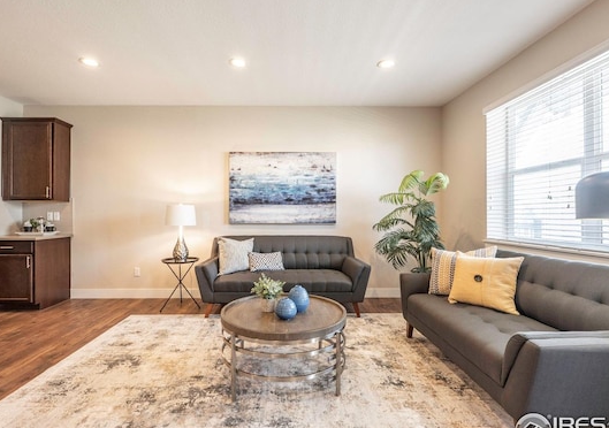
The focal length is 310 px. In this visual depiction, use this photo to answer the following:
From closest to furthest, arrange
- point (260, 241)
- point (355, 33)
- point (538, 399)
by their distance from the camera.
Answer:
1. point (538, 399)
2. point (355, 33)
3. point (260, 241)

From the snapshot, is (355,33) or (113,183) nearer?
(355,33)

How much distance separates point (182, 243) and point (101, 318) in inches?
47.3

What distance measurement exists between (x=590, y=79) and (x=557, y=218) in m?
1.03

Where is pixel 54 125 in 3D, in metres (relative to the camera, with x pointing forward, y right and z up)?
(3.85, -3.19, 1.12)

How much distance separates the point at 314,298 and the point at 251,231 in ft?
6.51

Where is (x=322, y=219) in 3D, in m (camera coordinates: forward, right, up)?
(4.33, 0.25, -0.08)

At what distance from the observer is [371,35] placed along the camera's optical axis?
8.86 ft

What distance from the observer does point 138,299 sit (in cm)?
409

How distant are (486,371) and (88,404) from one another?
7.43 feet

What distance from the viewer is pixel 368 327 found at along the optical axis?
313 centimetres

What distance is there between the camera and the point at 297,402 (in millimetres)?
1820

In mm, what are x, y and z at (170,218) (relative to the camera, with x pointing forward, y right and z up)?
(3719, -1635, -56)

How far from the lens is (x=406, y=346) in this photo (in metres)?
2.67

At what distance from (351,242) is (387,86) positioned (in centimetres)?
195

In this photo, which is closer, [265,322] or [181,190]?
[265,322]

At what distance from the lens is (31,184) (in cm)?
381

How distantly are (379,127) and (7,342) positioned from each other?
4758 millimetres

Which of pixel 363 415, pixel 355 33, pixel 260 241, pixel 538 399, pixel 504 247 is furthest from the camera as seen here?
pixel 260 241

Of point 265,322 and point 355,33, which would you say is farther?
point 355,33

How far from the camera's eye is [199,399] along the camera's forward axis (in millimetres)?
1809

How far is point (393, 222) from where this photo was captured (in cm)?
375

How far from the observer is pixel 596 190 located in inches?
48.8
